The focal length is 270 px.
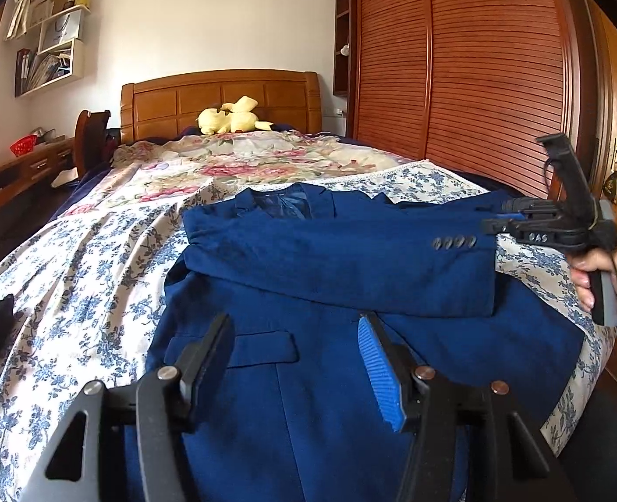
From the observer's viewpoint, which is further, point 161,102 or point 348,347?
point 161,102

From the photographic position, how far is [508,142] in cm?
70.4

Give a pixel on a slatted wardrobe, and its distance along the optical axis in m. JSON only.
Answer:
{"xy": [476, 68], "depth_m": 0.710}

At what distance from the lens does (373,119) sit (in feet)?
4.77

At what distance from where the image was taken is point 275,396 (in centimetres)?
19.6

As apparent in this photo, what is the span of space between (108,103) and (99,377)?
78.63 inches

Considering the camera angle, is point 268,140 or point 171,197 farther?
point 268,140

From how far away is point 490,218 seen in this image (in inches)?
10.63

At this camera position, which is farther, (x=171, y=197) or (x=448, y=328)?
(x=171, y=197)

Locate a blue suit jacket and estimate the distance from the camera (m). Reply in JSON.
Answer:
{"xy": [300, 380], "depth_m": 0.211}

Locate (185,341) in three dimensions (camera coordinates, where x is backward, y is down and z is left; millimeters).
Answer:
(-236, 90, 121)

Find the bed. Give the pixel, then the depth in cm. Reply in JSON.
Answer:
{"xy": [81, 257], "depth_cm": 37.3}

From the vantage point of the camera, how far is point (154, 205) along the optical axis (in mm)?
606

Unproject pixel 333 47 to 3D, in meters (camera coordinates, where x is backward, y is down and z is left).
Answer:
(-1.694, -1.622, -0.218)

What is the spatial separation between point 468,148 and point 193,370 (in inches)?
45.19

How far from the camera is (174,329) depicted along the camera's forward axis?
24.9 cm

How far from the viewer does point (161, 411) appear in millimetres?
52

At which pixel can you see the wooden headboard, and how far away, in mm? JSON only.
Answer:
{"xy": [222, 99], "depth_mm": 1548}

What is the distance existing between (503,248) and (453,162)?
66.8cm

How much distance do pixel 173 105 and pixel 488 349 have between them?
194.8cm

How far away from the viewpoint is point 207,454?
0.443 ft
